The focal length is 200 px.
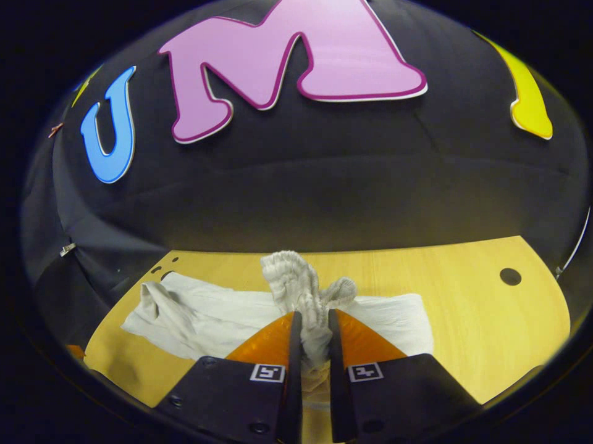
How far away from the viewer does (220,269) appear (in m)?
0.454

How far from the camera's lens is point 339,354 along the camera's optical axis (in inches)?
2.94

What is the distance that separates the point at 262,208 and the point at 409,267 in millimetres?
298

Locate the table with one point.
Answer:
(472,309)

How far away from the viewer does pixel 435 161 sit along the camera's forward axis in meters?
0.213

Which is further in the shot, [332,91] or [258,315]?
[258,315]

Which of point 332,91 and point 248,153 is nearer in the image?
point 332,91

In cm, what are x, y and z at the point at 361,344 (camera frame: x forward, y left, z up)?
(8.2, -3.3, -7.3)

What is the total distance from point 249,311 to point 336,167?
30.2 cm

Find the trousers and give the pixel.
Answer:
(207, 317)

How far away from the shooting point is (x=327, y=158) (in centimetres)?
25.2

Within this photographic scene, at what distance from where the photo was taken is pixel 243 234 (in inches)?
16.41

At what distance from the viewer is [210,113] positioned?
0.729 ft

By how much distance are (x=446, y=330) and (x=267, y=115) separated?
41.8 cm

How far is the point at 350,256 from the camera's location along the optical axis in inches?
15.30

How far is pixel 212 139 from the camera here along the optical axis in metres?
0.258

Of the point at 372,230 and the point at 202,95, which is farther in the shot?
the point at 372,230

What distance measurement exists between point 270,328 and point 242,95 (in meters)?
0.280

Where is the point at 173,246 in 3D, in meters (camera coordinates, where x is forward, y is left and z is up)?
(0.545, 0.398, -0.085)
